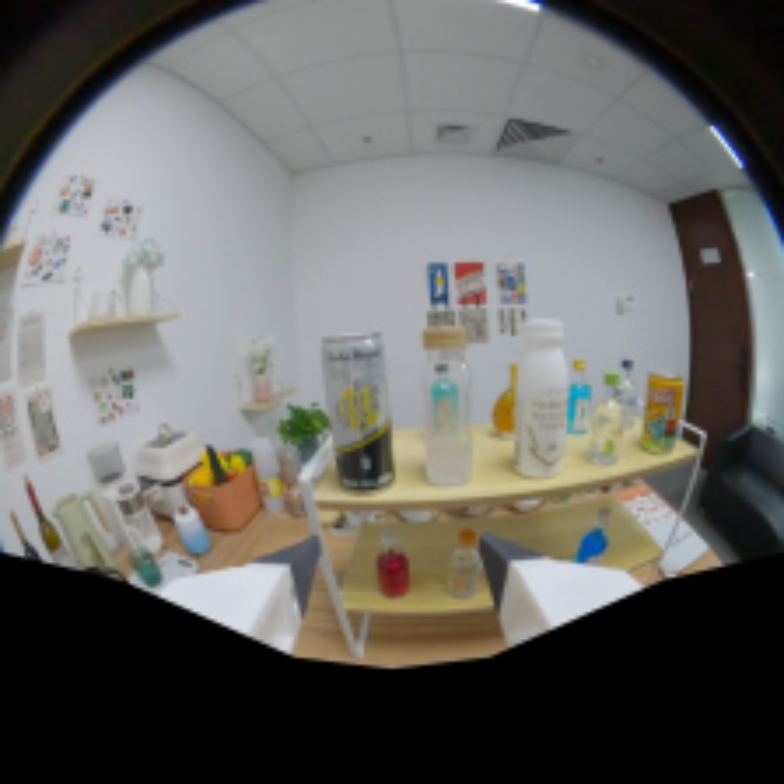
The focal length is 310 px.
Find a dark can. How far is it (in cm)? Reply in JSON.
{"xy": [358, 414], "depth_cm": 25.5}
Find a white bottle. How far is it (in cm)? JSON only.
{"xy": [540, 400], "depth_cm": 24.7}
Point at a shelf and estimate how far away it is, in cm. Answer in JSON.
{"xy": [526, 477], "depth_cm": 27.2}
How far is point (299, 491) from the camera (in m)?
0.74
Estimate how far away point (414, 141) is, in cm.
155.6
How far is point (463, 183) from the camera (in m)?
1.77
